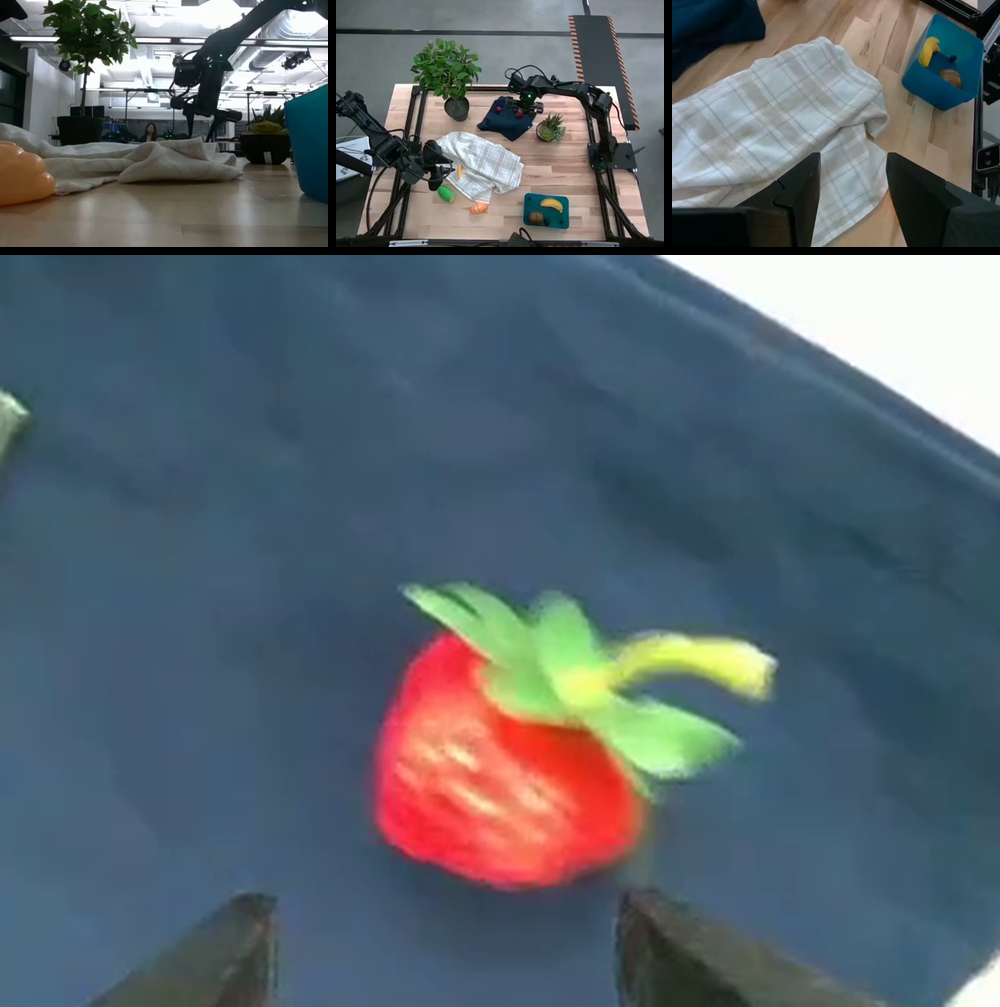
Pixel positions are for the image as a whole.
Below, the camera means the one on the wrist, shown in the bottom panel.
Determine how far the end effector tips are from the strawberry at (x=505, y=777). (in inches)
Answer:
0.7 inches away.
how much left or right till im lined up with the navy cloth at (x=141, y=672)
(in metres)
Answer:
It's 0.045 metres to the left.
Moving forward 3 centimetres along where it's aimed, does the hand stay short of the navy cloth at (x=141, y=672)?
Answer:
yes
